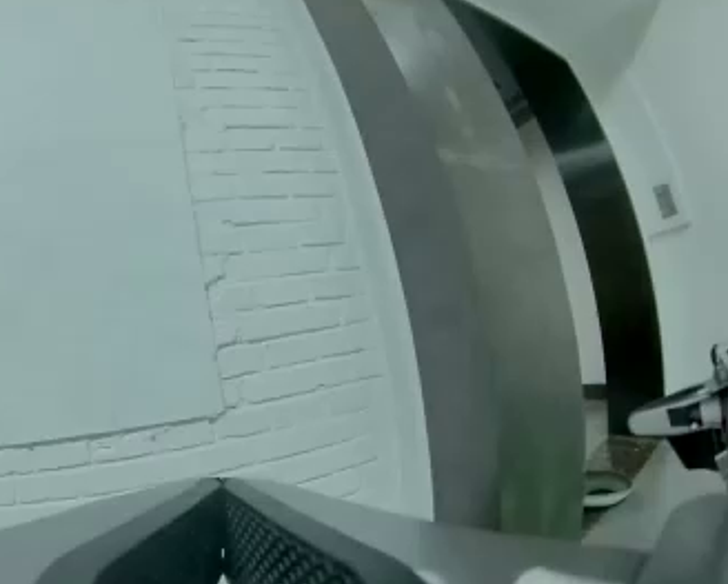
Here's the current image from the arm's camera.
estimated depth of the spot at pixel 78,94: 48.3 centimeters
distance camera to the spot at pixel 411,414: 76.5 centimeters
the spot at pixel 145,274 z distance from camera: 49.8 centimeters
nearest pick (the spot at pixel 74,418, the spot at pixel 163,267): The spot at pixel 74,418
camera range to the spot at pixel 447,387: 75.6 centimeters
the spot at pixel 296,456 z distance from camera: 59.0 centimeters
